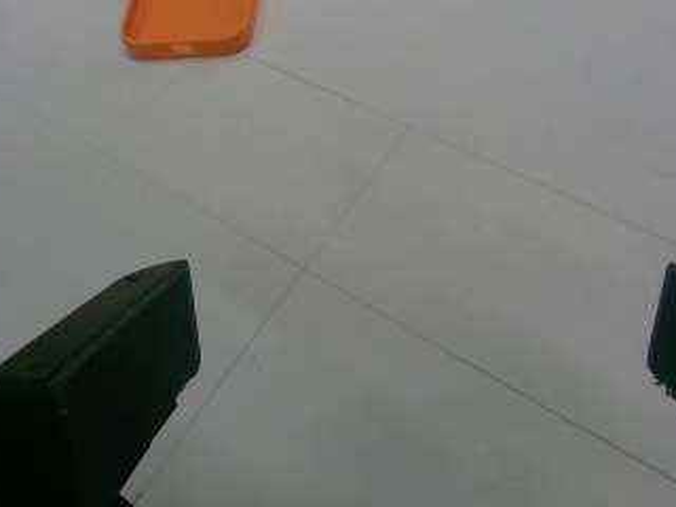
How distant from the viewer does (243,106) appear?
0.253 m

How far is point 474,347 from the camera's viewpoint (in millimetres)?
182

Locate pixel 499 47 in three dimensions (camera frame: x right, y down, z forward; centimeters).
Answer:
(9.1, -11.6, 25.1)

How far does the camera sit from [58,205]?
0.240 metres

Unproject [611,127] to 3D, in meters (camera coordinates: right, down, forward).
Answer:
(0.138, -0.063, 0.218)

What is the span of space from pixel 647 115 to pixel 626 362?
0.131 meters

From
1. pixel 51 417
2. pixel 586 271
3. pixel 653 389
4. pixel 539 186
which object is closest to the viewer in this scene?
pixel 51 417

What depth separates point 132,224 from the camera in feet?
0.752

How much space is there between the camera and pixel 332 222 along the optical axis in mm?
216

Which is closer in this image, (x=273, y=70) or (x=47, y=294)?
(x=47, y=294)

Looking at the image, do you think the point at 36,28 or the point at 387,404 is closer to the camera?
the point at 387,404

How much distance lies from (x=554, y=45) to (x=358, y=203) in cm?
14.8

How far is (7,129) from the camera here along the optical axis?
10.49 inches

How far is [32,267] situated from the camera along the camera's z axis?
226mm

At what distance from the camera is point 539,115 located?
22.7 cm

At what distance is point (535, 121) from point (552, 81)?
0.099 feet

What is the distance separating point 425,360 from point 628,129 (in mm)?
156
